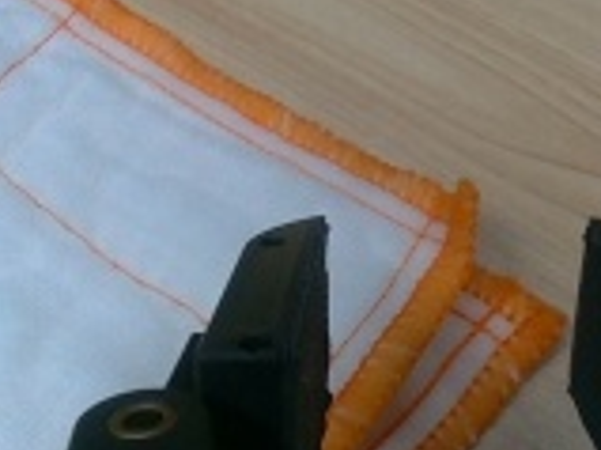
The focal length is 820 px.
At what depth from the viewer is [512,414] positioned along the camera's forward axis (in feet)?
0.455

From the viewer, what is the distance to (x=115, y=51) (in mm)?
168

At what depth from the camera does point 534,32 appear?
0.592 feet

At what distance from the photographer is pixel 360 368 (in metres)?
0.137

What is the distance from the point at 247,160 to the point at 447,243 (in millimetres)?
41

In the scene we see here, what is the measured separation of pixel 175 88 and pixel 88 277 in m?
0.041

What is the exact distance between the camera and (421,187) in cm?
15.2

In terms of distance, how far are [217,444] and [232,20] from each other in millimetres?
129

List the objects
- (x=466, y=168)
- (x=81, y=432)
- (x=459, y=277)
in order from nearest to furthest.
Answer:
(x=81, y=432), (x=459, y=277), (x=466, y=168)

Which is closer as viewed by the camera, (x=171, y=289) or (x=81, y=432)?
(x=81, y=432)

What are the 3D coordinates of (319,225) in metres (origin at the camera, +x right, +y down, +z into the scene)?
(0.003, 0.000, 0.105)

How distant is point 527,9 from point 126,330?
0.368 ft

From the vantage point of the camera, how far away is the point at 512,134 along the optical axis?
16.7cm

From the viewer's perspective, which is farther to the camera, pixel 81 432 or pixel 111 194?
pixel 111 194

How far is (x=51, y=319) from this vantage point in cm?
14.9

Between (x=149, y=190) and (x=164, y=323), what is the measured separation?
0.090 ft

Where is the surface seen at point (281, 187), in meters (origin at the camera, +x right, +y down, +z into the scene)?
(-0.003, -0.007, 0.155)

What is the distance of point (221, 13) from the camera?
0.615 ft

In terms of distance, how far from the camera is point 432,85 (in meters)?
0.175

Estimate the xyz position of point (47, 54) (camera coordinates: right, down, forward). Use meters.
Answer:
(-0.049, -0.033, 0.166)

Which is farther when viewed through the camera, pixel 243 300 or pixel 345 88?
pixel 345 88

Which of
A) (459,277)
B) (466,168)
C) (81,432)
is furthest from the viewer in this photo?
(466,168)

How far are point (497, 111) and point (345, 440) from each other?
77 millimetres
